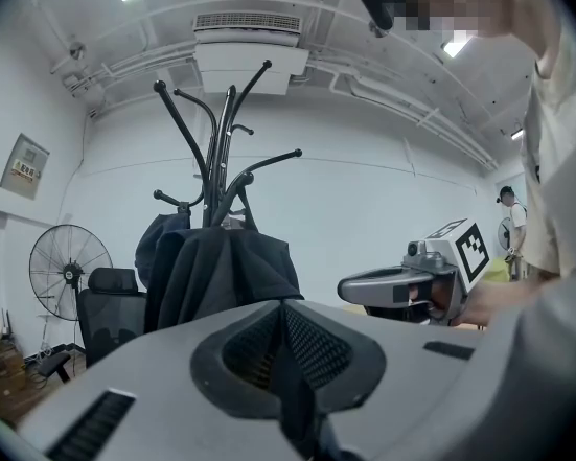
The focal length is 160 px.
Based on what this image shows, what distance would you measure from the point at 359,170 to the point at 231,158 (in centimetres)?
131.9

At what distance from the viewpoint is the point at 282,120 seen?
1.45 meters

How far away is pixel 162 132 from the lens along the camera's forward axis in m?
1.16

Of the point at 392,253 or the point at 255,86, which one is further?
the point at 392,253

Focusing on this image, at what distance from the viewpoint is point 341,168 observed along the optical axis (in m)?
1.52

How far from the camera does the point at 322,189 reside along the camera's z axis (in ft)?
4.74

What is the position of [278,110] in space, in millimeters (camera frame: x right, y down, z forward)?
(-88, -1319, 1452)

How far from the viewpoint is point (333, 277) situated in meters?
1.36

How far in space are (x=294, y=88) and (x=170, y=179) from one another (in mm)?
1780

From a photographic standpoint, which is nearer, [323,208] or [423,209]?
[323,208]

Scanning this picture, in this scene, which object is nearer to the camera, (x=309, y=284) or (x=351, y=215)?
(x=309, y=284)

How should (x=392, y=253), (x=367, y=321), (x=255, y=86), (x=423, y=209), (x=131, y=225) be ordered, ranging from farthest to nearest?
(x=423, y=209), (x=392, y=253), (x=255, y=86), (x=131, y=225), (x=367, y=321)

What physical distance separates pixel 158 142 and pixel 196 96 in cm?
65.8

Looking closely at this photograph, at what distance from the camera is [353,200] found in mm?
1507

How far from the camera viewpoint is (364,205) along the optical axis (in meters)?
1.53

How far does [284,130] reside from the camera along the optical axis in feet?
4.72

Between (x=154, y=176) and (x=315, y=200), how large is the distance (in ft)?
5.01

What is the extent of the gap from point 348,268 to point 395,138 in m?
1.93

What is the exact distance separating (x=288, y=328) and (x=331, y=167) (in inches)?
64.03

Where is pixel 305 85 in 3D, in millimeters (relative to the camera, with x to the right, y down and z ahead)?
(258, -1861, 1559)

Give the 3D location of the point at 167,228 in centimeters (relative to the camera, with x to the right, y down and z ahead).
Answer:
(-22.1, -0.1, 24.6)

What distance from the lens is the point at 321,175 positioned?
1.46 metres

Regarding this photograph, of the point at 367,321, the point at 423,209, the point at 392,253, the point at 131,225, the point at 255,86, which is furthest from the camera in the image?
the point at 423,209
